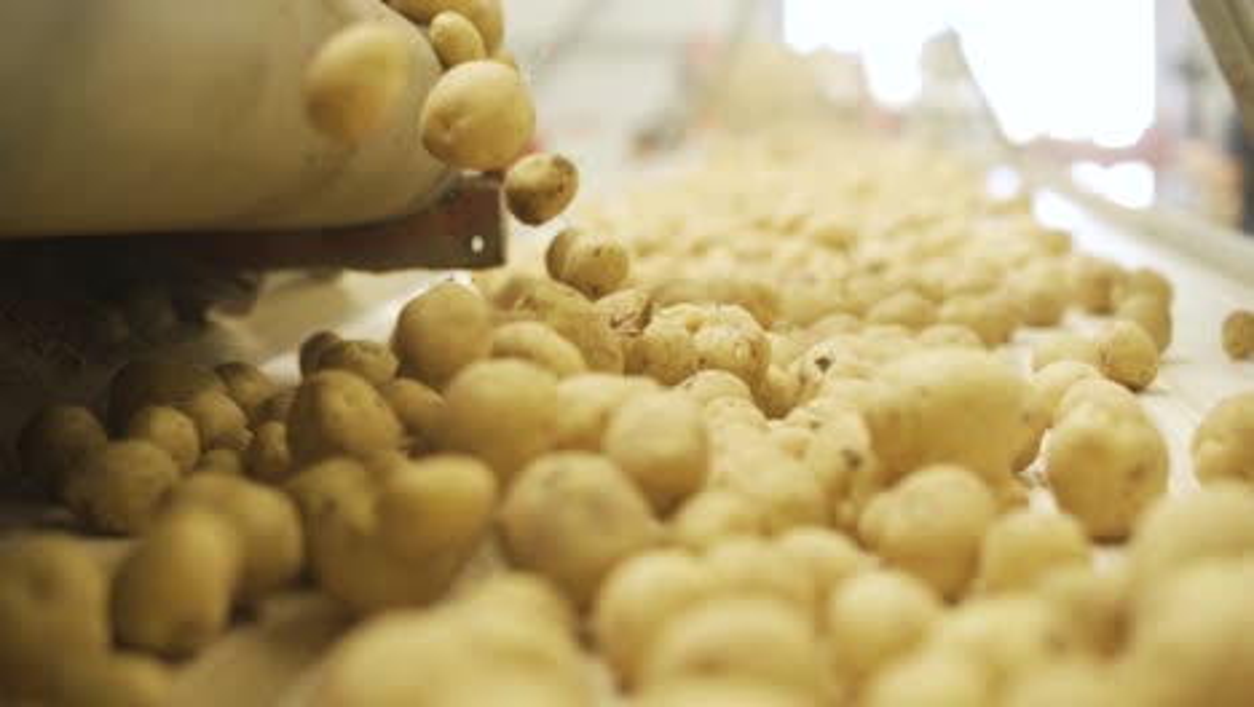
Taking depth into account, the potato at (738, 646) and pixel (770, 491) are 19.0 centimetres apart.
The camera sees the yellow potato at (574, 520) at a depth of 87.3 centimetres.
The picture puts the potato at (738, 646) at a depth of 74.9 centimetres.
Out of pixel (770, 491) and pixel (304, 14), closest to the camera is pixel (770, 491).
